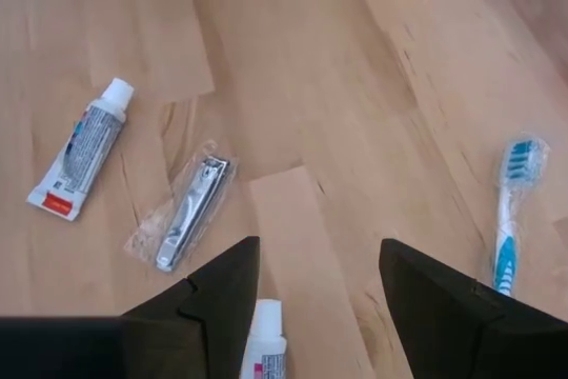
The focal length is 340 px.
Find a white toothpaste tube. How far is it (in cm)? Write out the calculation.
Location: (78, 144)
Edges: (50, 211), (117, 79)
Span in pixels = √((117 - 50)² + (211 - 79)²) = 148 px
Actual span ≈ 10.0 cm
Depth = focal length · actual span / span in pixels = 340 · 10.0 / 148 = 23.0 cm
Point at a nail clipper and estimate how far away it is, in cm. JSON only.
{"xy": [185, 215], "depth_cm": 21.8}
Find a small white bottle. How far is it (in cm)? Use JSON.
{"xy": [266, 353], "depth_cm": 17.8}
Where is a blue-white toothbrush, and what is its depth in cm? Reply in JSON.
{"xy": [509, 215], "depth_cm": 21.3}
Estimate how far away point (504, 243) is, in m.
0.202
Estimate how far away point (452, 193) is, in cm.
22.4
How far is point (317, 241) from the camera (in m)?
0.216
